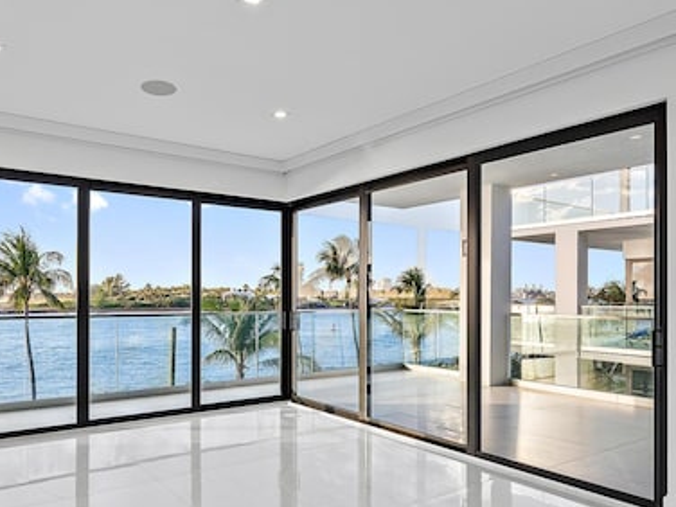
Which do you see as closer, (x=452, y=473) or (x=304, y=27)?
(x=304, y=27)

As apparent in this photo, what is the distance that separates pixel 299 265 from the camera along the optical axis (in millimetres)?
6252

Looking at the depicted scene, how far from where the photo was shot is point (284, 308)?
6285 millimetres

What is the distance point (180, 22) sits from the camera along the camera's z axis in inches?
120

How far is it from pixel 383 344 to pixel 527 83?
250 centimetres

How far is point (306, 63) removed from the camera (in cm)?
367

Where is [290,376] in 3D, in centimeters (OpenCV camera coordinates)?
(-55, 140, 623)

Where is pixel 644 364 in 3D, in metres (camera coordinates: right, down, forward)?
(1.81, 0.68, 3.60)

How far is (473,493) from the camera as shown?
352cm

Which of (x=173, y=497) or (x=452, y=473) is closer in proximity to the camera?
(x=173, y=497)

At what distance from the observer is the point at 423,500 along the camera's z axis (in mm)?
3345

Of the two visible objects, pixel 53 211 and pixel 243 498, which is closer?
pixel 243 498

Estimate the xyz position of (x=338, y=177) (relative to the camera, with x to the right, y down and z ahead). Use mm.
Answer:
(-18, -729, 5585)

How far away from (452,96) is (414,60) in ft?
2.40

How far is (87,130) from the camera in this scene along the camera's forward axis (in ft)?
15.5

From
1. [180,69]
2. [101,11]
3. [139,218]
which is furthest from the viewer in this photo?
[139,218]

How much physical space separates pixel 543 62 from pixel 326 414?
3.61m

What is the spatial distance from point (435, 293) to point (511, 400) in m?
1.05

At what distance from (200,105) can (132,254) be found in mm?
1717

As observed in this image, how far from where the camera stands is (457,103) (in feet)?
14.3

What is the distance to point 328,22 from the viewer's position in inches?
125

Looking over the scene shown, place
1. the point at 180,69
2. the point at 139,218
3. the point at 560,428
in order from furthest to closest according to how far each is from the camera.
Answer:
the point at 139,218
the point at 560,428
the point at 180,69

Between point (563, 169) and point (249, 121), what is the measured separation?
2.41 metres
